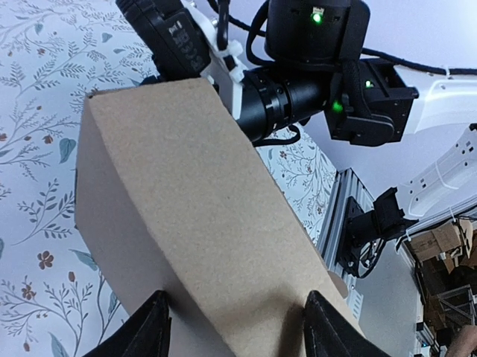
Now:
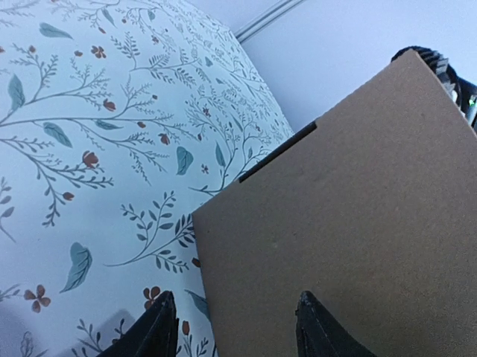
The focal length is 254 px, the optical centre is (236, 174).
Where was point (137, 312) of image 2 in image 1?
[35, 270]
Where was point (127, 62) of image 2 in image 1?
[13, 91]
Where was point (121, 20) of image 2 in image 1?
[7, 55]
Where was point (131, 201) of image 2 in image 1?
[23, 199]
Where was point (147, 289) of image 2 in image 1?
[39, 254]
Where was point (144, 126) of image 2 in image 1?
[30, 138]
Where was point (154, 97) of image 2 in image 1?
[38, 108]
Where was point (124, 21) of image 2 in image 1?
[10, 53]
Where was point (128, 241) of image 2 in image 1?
[24, 225]
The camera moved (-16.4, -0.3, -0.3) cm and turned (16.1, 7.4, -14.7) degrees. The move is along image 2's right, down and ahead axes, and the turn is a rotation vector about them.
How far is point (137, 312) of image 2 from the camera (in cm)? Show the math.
Match in image 1: (35, 270)
Lens distortion: too large to triangulate
Depth by eye ≈ 12.0 cm
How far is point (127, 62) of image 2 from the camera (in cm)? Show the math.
Match in image 1: (13, 91)
Lens distortion: too large to triangulate
Depth by eye ≈ 21.0 cm
